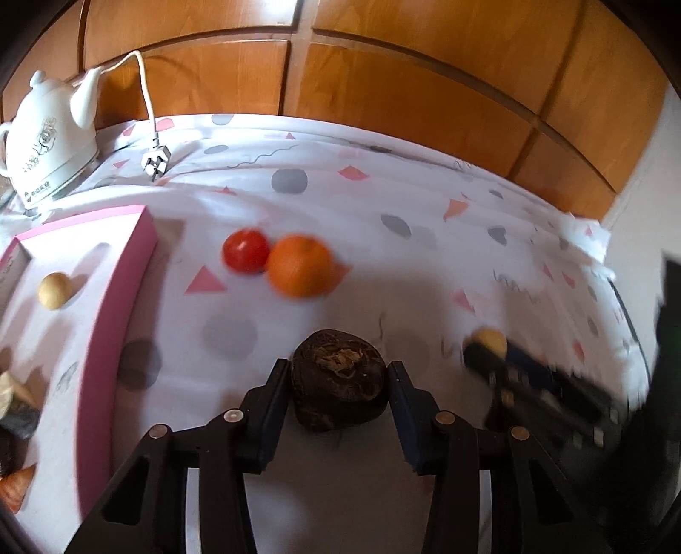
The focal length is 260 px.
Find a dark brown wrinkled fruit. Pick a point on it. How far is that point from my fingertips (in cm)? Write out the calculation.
Where the fingertips would meet: at (338, 365), depth ≈ 13.1 cm
Dark brown wrinkled fruit: at (338, 393), depth ≈ 9.8 cm
Ahead = object depth − fingertip depth = 9.8 − 13.1 = -3.3 cm
Right of the fingertips ≈ 0.0 cm
Down from the fingertips ≈ 0.3 cm
Distance = √(ahead² + right² + down²) = √((-3.3)² + 0.0² + 0.3²) = 3.3 cm
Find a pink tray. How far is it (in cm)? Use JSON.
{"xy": [114, 307], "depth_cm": 9.8}
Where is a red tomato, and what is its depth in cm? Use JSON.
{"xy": [246, 251], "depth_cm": 14.6}
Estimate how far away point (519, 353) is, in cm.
14.4
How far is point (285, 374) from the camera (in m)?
0.107
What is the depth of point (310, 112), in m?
0.296
